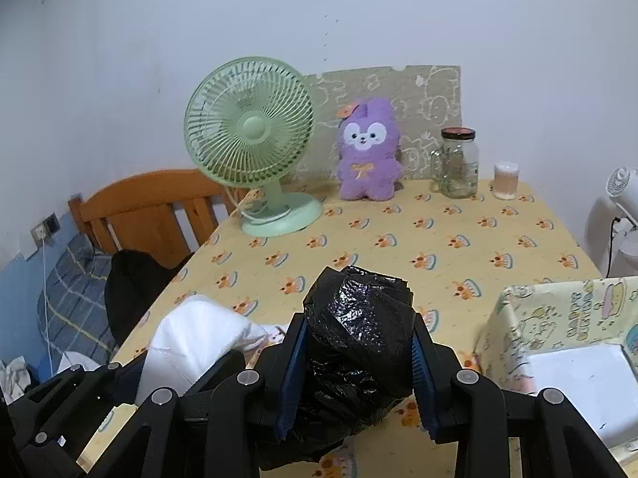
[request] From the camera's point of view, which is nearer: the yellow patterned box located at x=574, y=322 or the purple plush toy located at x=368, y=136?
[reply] yellow patterned box
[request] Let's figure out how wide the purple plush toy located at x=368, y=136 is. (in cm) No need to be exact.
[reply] 12
